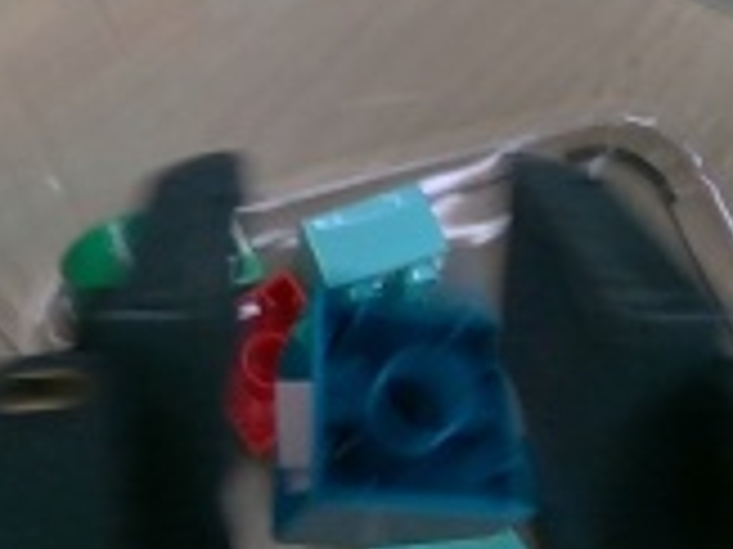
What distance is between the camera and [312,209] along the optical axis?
0.274 meters

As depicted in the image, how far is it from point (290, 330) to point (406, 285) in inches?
1.17

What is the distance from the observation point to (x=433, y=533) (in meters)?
0.213

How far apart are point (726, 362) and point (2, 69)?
15.4cm

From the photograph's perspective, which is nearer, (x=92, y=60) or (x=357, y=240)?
(x=92, y=60)

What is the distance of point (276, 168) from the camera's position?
0.280 meters

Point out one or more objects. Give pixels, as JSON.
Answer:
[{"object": "blue brick", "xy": [411, 429]}]

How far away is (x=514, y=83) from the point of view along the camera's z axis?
11.77 inches

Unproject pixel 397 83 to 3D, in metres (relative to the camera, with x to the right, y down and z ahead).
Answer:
(0.009, -0.058, 0.295)

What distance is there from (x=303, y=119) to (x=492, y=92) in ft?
0.192

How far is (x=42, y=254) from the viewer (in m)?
0.252

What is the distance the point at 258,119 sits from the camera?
0.934 feet

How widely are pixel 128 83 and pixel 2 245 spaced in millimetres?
52

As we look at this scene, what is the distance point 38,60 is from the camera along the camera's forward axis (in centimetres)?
19.0

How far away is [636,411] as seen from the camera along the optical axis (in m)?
0.081

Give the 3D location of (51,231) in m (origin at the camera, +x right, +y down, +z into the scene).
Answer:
(-0.083, -0.011, 0.251)
